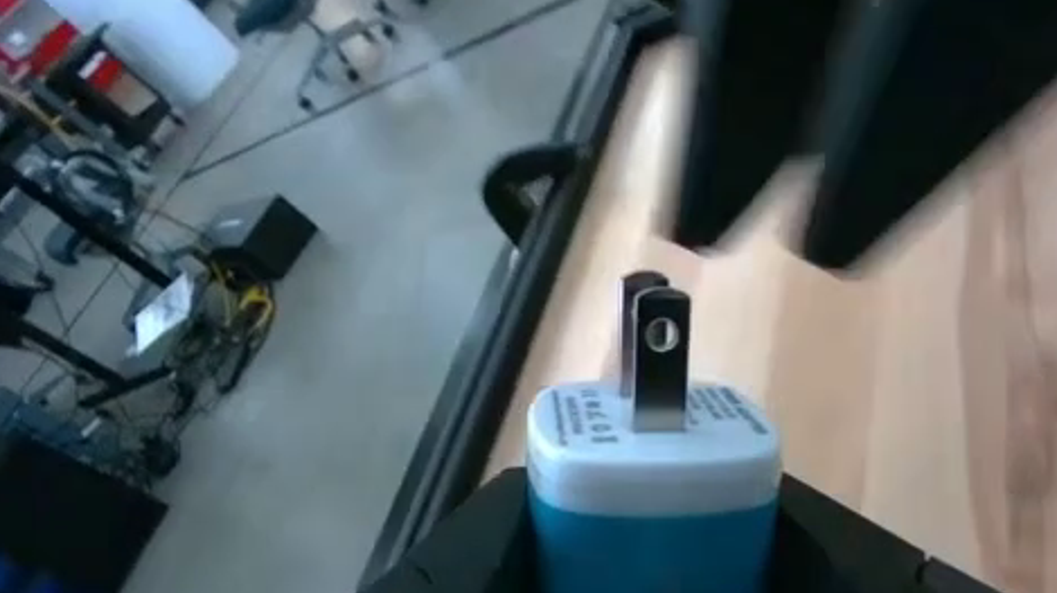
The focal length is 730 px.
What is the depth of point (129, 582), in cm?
230.9
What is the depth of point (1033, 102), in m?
0.097
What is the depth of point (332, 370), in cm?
237.1
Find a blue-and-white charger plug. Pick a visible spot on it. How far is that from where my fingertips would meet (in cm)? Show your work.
Where the fingertips would meet: at (646, 493), depth ≈ 11.0 cm
Blue-and-white charger plug: at (654, 526), depth ≈ 7.6 cm
Forward = object depth − fingertip depth = 7.6 − 11.0 = -3.4 cm
Right of the fingertips ≈ -0.2 cm
Down from the fingertips ≈ -0.2 cm
Total distance = √(forward² + right² + down²) = √((-3.4)² + (-0.2)² + (-0.2)²) = 3.4 cm
